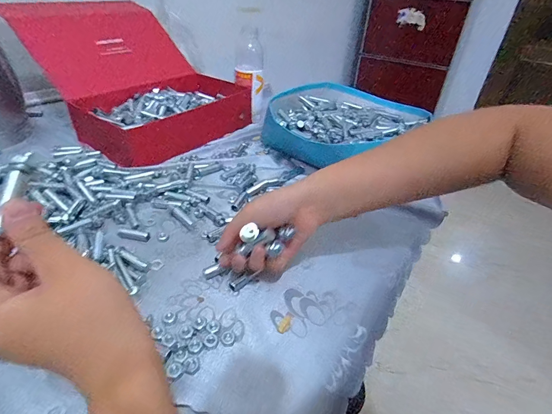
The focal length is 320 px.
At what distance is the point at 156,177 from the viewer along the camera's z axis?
0.515m

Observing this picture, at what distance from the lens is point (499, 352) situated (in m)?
1.146

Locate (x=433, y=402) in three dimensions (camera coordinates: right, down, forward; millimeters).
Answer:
(493, 608, 1002)

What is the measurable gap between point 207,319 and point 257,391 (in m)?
0.084

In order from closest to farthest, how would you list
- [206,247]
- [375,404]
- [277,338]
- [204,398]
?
[204,398], [277,338], [206,247], [375,404]

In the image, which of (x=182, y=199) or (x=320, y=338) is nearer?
(x=320, y=338)

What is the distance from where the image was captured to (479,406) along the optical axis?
100.2cm

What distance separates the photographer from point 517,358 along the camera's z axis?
113.5 cm

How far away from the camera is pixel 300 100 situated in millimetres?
630

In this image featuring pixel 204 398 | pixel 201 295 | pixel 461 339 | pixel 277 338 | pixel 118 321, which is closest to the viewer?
pixel 118 321

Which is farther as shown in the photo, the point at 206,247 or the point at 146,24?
the point at 146,24

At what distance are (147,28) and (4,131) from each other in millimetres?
360

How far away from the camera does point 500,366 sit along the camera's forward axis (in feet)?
3.626

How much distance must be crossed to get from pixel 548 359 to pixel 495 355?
0.633 feet

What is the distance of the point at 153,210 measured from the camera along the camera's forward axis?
1.474 ft

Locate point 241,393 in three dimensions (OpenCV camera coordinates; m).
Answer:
(-0.029, 0.154, 0.268)

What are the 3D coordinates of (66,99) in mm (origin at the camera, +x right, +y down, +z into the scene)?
(-365, -188, 556)

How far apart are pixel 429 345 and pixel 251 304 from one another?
1082mm

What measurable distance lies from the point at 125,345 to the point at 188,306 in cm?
15.0

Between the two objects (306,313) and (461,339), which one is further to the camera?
(461,339)

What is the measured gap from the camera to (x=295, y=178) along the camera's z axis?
538mm

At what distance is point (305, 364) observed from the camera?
0.290m

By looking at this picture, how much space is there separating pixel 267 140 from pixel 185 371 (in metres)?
0.464
